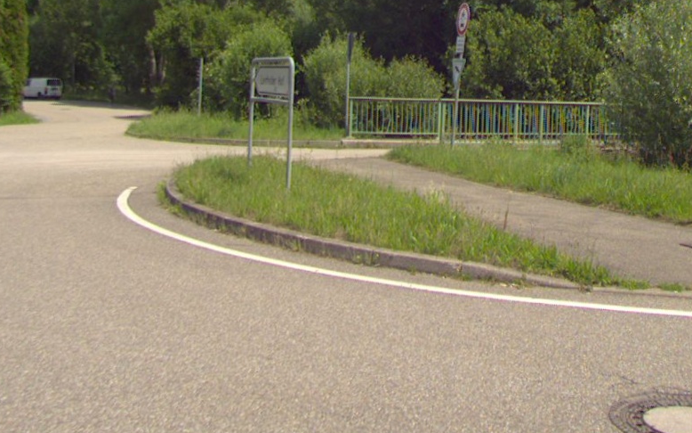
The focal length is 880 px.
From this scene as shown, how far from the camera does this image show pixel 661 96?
1450 cm

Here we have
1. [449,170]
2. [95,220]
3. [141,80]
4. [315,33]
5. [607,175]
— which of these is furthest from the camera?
[141,80]

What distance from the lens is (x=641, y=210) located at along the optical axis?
1008 centimetres

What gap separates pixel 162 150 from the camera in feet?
61.9

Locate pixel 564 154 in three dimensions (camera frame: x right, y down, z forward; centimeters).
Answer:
(357, -97, 1425)

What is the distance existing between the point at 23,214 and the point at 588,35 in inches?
736

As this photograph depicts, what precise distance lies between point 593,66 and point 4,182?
57.6ft

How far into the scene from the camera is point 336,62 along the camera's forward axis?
2542cm

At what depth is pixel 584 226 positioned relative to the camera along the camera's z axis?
8714mm

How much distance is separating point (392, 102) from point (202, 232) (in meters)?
15.3

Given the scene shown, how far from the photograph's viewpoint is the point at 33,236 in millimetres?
8380

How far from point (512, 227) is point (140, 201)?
4.52 m

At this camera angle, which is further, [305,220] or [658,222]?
[658,222]

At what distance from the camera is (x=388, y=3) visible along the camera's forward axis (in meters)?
33.5

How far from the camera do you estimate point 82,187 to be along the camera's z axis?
1180 cm

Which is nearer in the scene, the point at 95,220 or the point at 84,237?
the point at 84,237

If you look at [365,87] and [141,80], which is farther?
[141,80]

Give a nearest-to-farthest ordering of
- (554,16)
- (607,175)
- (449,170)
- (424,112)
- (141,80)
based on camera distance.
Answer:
1. (607,175)
2. (449,170)
3. (424,112)
4. (554,16)
5. (141,80)

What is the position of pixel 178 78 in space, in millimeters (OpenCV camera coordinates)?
(-9034, -7139, 47707)

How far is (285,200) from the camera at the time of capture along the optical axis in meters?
8.79

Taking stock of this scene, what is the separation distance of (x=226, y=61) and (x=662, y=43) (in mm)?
15620

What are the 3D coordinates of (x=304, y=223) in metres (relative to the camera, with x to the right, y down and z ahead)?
(-0.36, 0.05, 8.05)

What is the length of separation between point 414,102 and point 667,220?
1420cm
